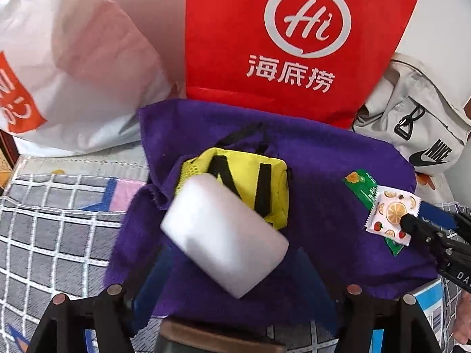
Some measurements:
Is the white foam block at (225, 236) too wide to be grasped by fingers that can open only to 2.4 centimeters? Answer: yep
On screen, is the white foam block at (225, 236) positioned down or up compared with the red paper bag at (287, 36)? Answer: down
